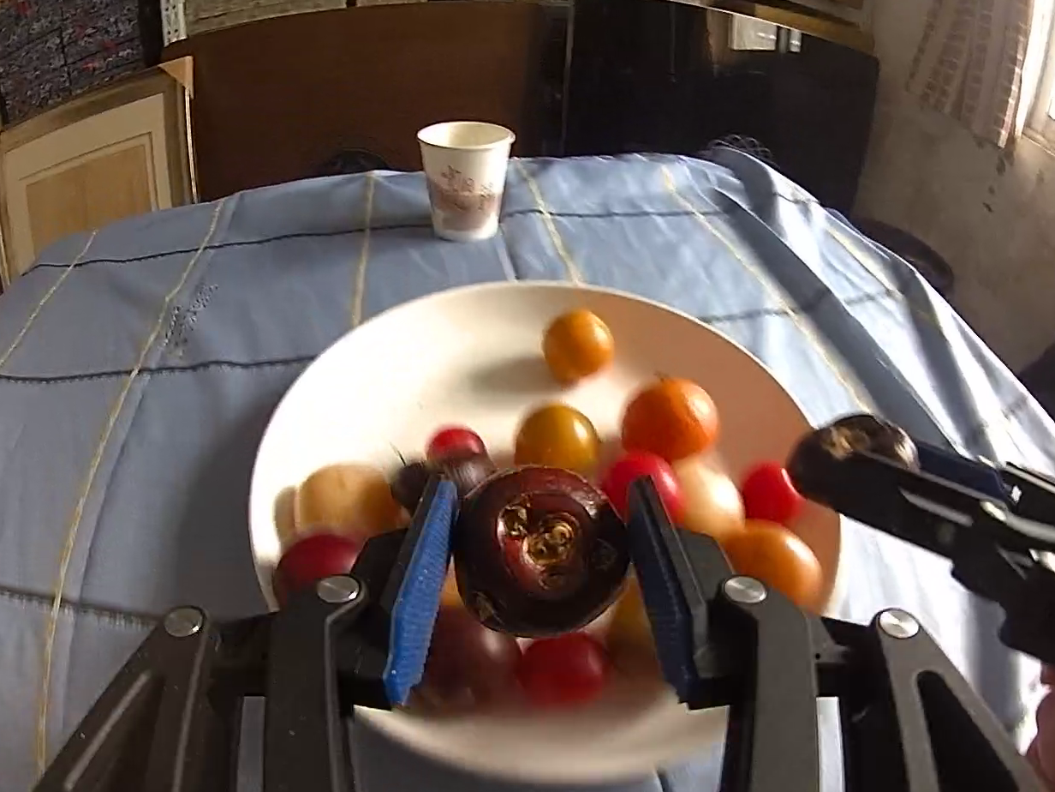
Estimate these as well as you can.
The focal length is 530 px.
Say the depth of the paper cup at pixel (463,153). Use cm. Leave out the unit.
35.5
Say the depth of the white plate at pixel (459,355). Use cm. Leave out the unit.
28.6
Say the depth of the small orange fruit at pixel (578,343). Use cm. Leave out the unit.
26.5
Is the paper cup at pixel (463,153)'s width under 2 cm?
nope
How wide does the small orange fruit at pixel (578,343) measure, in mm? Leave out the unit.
36
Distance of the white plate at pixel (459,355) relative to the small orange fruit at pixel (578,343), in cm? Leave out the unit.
6.7
